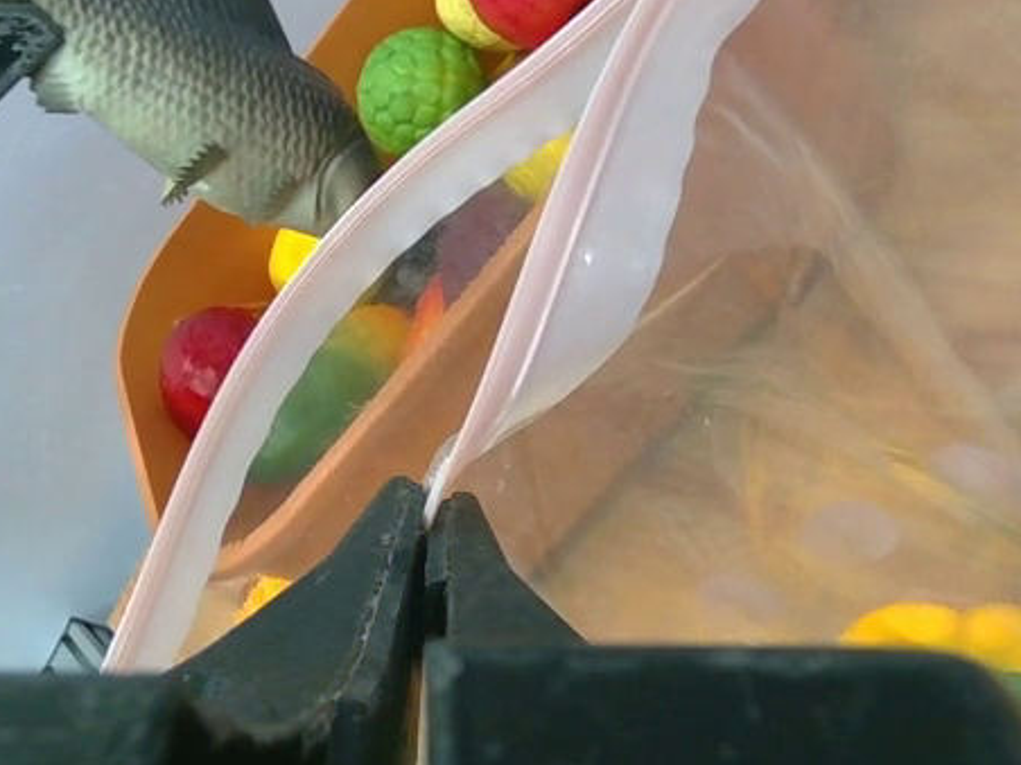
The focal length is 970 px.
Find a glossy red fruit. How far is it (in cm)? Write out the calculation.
Position in the image: (208, 335)
Edge pixels: (167, 412), (225, 307)
Size in pixels = sqrt((225 - 167)^2 + (412 - 307)^2) = 120 px
Physical size ≈ 6.6 cm
Distance from the camera = focal length * physical size / size in pixels = 970 * 6.6 / 120 = 53.4 cm
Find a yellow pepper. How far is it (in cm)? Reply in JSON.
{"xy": [1001, 635], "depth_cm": 26.6}
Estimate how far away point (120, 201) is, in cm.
77.7
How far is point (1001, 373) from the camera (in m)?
0.387
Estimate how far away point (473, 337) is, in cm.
35.4
